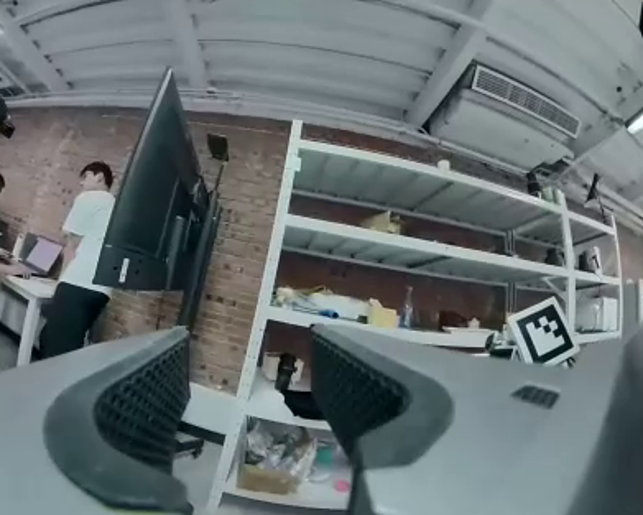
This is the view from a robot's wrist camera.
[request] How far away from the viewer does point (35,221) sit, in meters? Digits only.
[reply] 1.30
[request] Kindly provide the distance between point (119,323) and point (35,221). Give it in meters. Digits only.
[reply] 1.39
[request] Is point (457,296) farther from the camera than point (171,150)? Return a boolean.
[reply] True
